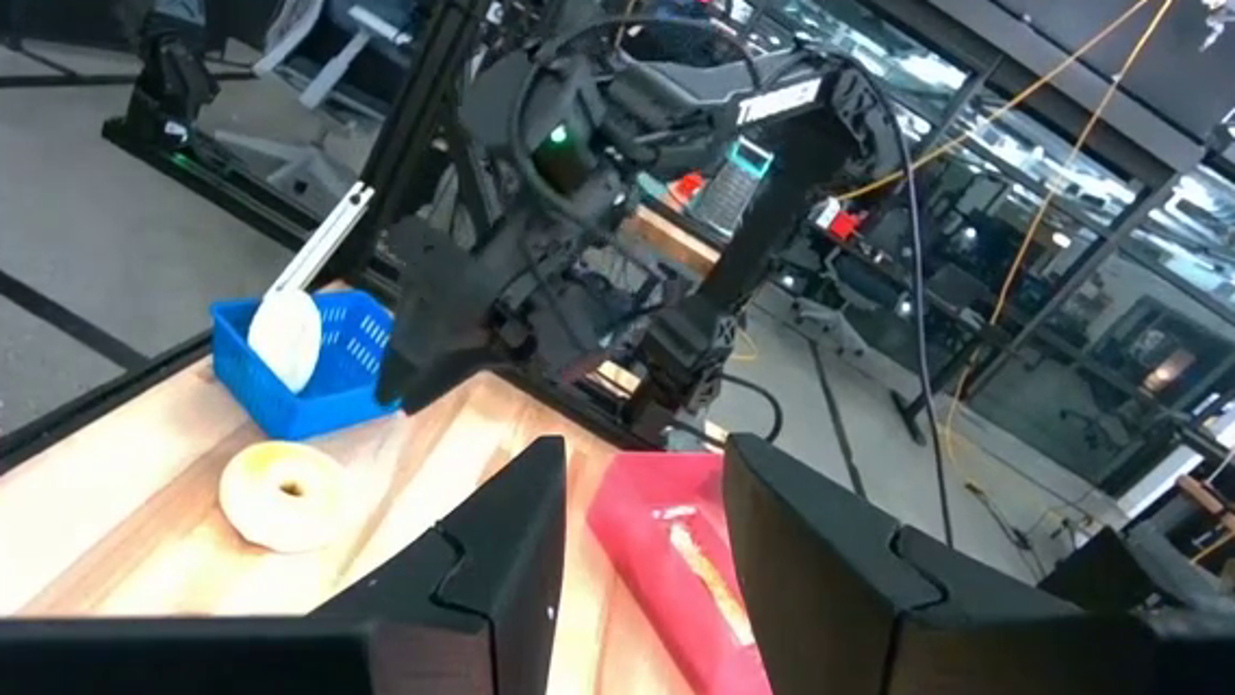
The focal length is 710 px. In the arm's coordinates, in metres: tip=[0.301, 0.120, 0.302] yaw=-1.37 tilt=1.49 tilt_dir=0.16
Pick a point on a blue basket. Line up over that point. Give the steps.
Blue basket: pixel (333, 405)
Going straight down, the gripper lands: below the picture
Gap right in the picture: about -0.089 m
Gap up in the picture: about 0.350 m
Picture right, in the arm's axes = (cos(yaw), sin(yaw)) = (cos(-1.37), sin(-1.37)) = (0.199, -0.980)
Picture up, in the arm's axes = (-sin(yaw), cos(yaw)) = (0.980, 0.199)
Move = gap right * picture right + gap up * picture up = -0.089 * (0.199, -0.980) + 0.350 * (0.980, 0.199) = (0.325, 0.157) m
New position = tip + move = (0.301, 0.120) + (0.325, 0.157) = (0.626, 0.277) m
Length of the move = sqrt(0.325^2 + 0.157^2) = 0.361 m
Lined up before the move (within 0.02 m)? 0.361 >= 0.02, so no
